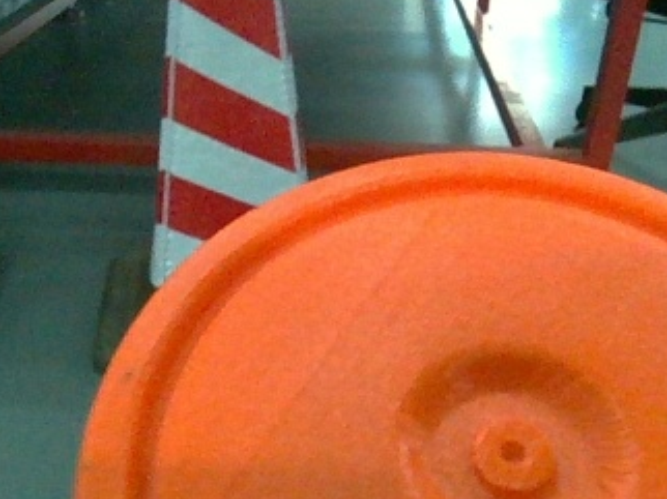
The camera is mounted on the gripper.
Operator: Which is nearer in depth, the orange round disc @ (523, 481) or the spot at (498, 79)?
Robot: That's the orange round disc @ (523, 481).
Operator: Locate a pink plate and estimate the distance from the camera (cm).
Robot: This photo doesn't show any pink plate.
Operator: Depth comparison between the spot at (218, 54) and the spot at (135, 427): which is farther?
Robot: The spot at (218, 54) is the more distant one.
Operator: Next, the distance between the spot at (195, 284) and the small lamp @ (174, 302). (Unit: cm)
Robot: I don't see any small lamp in this image.
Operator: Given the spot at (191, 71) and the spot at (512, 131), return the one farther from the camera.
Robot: The spot at (512, 131) is further away.
